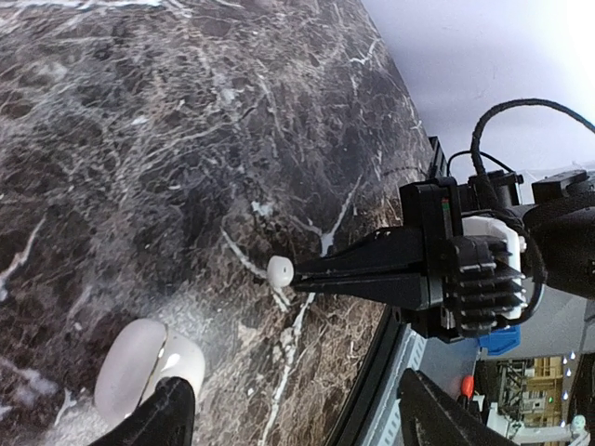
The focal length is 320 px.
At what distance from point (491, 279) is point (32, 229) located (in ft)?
0.581

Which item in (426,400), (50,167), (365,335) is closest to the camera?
(426,400)

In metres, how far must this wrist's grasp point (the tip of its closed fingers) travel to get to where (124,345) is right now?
0.072

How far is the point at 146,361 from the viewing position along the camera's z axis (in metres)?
0.110

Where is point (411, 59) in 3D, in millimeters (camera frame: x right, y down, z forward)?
(237, -321, 536)

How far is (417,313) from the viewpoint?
0.187 metres

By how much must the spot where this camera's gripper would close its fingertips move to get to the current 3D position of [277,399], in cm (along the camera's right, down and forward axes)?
(-1.0, 5.9, 9.3)

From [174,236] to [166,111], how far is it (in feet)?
0.229

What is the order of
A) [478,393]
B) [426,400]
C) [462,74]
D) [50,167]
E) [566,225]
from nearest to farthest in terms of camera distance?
1. [426,400]
2. [50,167]
3. [566,225]
4. [462,74]
5. [478,393]

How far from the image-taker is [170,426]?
0.074 m

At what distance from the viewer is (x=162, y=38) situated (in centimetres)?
16.1

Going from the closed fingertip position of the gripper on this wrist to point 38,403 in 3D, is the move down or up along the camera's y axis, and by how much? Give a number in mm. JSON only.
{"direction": "down", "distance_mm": 20}

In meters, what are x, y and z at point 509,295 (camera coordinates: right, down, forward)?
(0.076, 0.024, 0.090)

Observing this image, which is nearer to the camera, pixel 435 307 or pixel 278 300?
pixel 435 307

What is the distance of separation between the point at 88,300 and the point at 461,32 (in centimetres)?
65.9

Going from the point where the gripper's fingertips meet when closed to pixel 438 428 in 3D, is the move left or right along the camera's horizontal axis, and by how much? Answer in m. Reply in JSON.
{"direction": "right", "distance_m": 0.035}

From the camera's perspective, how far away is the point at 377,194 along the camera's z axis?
1.101 ft

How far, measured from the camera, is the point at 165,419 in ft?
0.232

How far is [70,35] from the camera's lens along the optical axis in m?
0.117

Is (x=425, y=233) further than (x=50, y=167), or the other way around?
(x=425, y=233)

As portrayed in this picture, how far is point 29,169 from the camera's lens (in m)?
0.103

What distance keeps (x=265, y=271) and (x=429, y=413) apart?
5.53 inches

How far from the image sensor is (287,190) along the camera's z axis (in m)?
0.226

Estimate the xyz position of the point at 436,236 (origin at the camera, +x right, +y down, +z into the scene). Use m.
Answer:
(0.081, 0.007, 0.164)

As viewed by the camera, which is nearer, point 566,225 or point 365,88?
point 566,225

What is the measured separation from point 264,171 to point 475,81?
1.750 ft

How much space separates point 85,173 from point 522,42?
2.205ft
